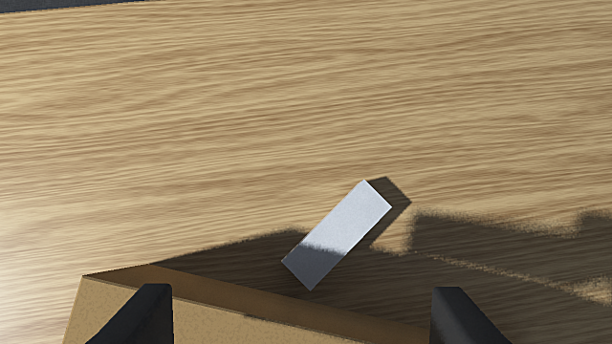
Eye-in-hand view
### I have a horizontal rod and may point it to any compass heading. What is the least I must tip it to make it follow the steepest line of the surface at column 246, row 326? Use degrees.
0°

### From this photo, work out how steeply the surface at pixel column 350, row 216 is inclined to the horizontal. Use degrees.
0°

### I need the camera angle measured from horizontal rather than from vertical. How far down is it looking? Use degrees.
81°

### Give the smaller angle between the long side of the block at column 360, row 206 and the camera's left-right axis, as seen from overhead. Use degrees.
45°

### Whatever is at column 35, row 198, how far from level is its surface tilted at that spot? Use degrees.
0°

